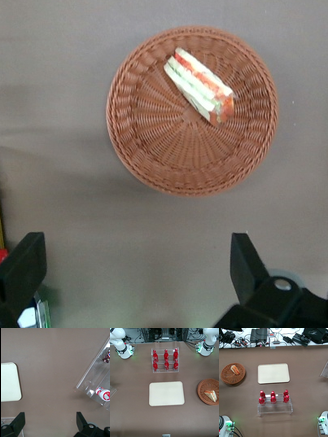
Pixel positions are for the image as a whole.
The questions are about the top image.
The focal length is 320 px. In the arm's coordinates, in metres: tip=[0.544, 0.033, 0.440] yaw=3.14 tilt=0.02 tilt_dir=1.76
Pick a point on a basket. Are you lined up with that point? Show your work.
Basket: at (145, 151)
Going straight down, the gripper lands at: (155, 123)
Gap right in the picture ≈ -0.019 m
Gap up in the picture ≈ -0.053 m
Picture right, in the arm's axes = (cos(yaw), sin(yaw)) = (cos(3.14), sin(3.14)) = (-1.000, 0.002)
Picture up, in the arm's axes = (-sin(yaw), cos(yaw)) = (-0.002, -1.000)
Move = gap right · picture right + gap up · picture up = -0.019 · (-1.000, 0.002) + (-0.053) · (-0.002, -1.000) = (0.019, 0.053) m
Target = tip + move = (0.544, 0.033) + (0.019, 0.053) = (0.563, 0.086) m
Length of the move = √(0.019² + 0.053²) = 0.056 m
Lined up (within 0.02 m)? 0.056 ≥ 0.02, so no
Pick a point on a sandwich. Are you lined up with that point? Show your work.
Sandwich: at (198, 85)
Going straight down, the gripper lands at: (155, 123)
Gap right in the picture ≈ 0.070 m
Gap up in the picture ≈ 0.069 m
Picture right, in the arm's axes = (cos(yaw), sin(yaw)) = (cos(3.14), sin(3.14)) = (-1.000, 0.002)
Picture up, in the arm's axes = (-sin(yaw), cos(yaw)) = (-0.002, -1.000)
Move = gap right · picture right + gap up · picture up = 0.070 · (-1.000, 0.002) + 0.069 · (-0.002, -1.000) = (-0.070, -0.069) m
Target = tip + move = (0.544, 0.033) + (-0.070, -0.069) = (0.474, -0.036) m
Length of the move = √((-0.070)² + (-0.069)²) = 0.098 m
Lined up (within 0.02 m)? 0.098 ≥ 0.02, so no
